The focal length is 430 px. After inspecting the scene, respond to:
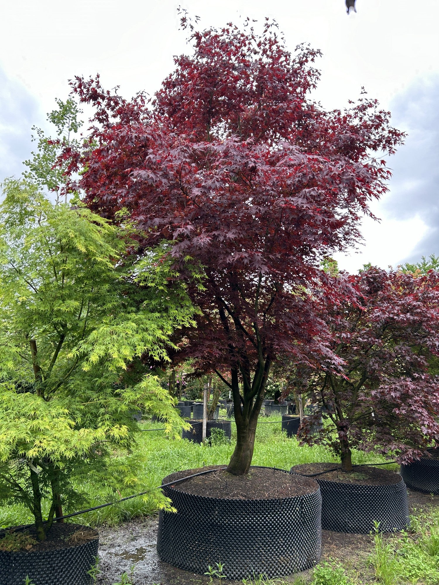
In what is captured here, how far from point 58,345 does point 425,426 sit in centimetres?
403

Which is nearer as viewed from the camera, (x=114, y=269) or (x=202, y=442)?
(x=114, y=269)

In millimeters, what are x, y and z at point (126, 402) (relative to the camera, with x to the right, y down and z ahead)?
(-617, 732, 2824)

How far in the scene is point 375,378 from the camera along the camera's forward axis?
5230 millimetres

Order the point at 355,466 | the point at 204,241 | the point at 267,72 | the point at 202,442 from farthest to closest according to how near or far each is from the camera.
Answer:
the point at 202,442 → the point at 355,466 → the point at 267,72 → the point at 204,241

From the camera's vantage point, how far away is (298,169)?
3.10m

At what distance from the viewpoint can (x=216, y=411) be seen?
44.4ft

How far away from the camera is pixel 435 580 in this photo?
3.34m

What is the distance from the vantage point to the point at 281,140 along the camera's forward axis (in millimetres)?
3910

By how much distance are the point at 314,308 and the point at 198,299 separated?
4.15ft

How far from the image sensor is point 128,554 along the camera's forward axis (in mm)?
3861

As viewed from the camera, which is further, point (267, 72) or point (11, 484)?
point (267, 72)

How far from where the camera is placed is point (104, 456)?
309cm

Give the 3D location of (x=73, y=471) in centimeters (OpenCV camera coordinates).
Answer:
(-103, 126, 300)

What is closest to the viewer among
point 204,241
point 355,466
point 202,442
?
point 204,241

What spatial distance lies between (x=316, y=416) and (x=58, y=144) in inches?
172

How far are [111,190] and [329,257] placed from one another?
7.02 ft

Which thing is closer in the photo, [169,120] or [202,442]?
[169,120]

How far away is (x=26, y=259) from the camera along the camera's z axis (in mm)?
3008

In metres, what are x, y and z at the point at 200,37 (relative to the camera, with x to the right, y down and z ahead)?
(-0.20, -2.63, 4.41)

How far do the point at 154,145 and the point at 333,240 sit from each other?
1.76m

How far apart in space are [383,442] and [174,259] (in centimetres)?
327

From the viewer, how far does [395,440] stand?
4793 millimetres
